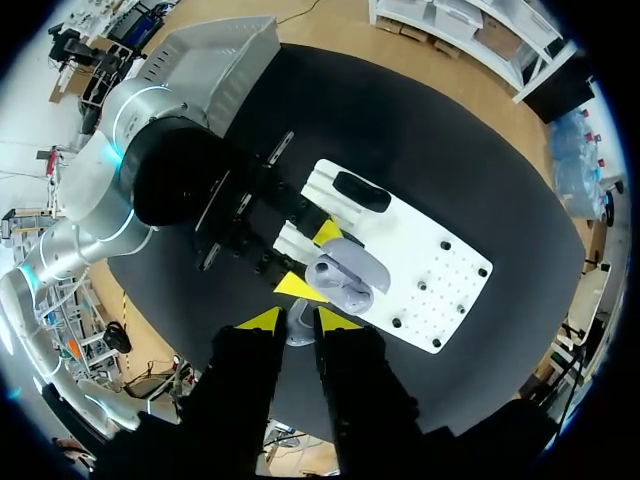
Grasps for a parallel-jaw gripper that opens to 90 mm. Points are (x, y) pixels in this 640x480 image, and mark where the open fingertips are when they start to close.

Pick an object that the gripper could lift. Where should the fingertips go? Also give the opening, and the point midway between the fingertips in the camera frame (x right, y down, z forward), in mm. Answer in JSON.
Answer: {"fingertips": [[328, 176], [393, 210]], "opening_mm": 90, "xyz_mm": [65, -48, 245]}

